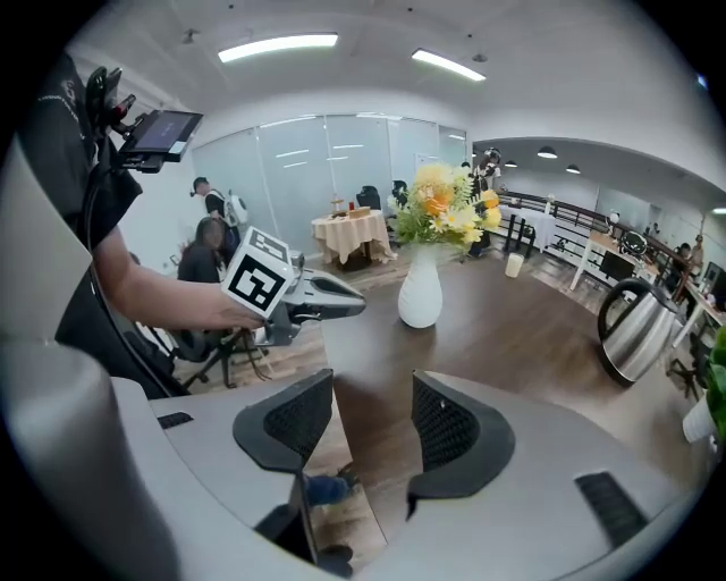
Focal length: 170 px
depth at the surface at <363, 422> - 0.22 metres
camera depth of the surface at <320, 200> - 2.52 metres
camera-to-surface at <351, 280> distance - 2.14 metres
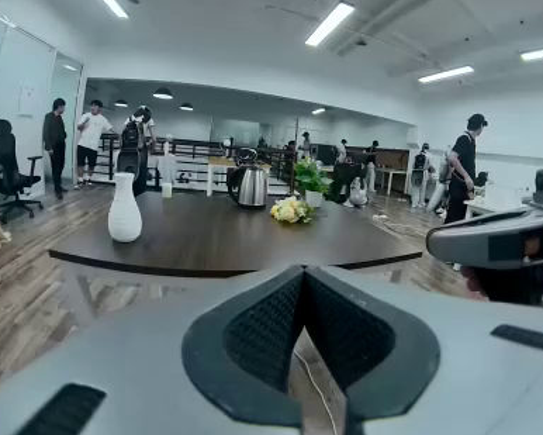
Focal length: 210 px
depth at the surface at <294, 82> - 3.57 metres
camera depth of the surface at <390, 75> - 3.73 metres
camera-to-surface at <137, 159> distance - 2.42 metres
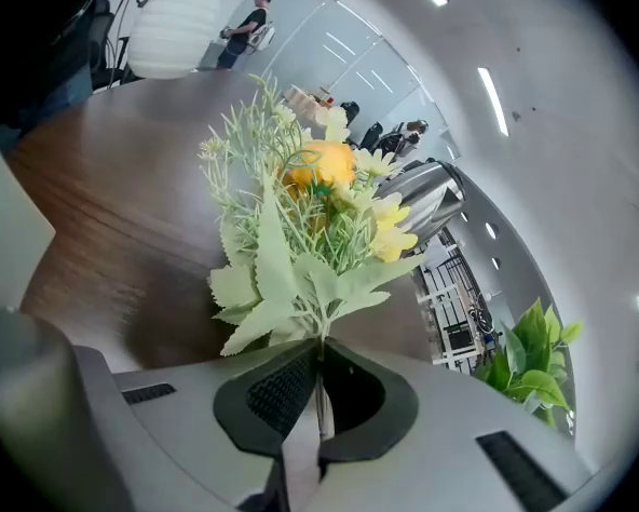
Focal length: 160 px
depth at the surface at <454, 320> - 2.33 metres
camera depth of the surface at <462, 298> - 1.63 metres
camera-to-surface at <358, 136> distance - 2.69 metres
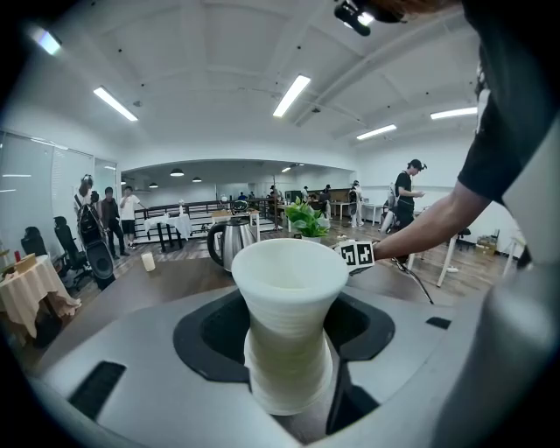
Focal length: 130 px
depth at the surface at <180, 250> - 2.38 metres
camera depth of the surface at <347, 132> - 3.52 metres
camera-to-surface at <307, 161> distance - 3.81 metres
